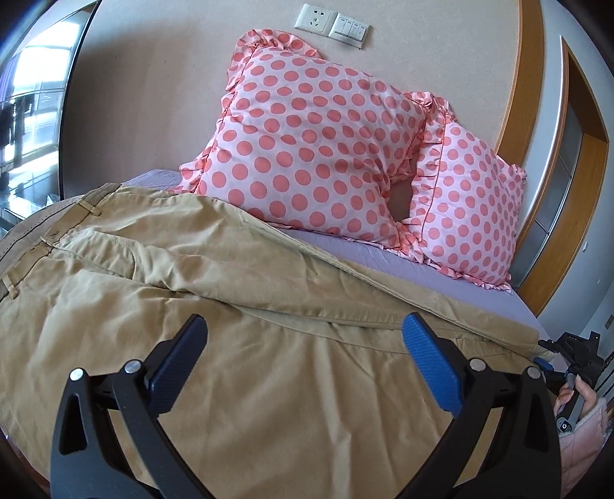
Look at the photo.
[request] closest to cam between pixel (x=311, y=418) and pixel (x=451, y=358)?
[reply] Closer: pixel (x=451, y=358)
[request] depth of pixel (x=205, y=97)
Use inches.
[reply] Estimated at 17.7 inches.
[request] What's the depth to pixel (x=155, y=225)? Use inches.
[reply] Approximately 10.5 inches.
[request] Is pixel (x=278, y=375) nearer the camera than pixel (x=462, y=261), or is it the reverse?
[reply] Going with pixel (x=278, y=375).
